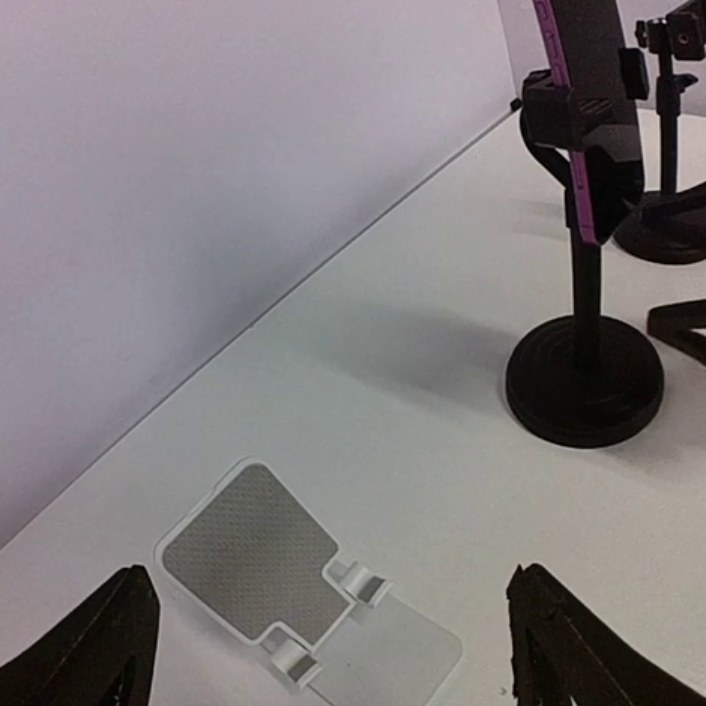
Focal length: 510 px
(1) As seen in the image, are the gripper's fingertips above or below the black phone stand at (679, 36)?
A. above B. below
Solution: B
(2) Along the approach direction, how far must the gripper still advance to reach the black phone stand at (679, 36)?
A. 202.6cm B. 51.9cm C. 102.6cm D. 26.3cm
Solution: D
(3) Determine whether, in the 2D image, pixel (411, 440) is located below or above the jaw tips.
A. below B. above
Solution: B
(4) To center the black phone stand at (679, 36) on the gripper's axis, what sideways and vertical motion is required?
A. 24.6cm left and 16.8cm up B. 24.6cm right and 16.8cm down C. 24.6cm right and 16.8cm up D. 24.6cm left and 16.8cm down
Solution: C
